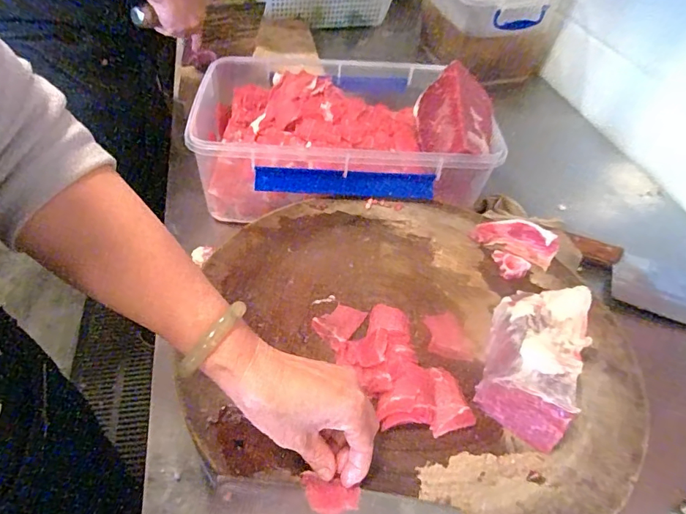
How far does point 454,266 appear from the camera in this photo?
0.543 m

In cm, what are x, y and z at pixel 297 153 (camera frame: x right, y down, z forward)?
(-6.0, -12.8, 58.2)

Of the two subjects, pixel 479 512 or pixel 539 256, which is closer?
pixel 479 512

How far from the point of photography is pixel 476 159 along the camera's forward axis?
23.51 inches

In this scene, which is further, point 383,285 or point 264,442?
point 383,285

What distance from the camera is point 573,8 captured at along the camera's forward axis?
97.5cm

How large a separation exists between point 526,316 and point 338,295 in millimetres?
185

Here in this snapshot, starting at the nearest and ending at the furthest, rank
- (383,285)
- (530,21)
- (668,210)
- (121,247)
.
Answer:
(121,247) → (383,285) → (668,210) → (530,21)

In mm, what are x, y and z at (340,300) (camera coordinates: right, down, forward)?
(-5, 47, 481)

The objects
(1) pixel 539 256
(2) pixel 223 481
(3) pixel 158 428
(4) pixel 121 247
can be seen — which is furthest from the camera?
(1) pixel 539 256

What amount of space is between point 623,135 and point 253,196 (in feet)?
2.397

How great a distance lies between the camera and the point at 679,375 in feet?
1.912

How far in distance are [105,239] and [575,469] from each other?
0.396m

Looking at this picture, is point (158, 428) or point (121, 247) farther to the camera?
point (158, 428)

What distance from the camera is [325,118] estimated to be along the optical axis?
66.3 centimetres

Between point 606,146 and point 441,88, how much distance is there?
421mm

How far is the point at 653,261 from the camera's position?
0.678 m

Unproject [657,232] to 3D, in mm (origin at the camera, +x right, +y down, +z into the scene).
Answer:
(456, -32, 723)

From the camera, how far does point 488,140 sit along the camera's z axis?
63.9 cm

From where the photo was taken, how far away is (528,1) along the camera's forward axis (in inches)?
36.34

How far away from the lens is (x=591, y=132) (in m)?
0.951

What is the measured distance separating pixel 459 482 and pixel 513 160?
0.626m

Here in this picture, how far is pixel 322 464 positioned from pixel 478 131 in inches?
19.02
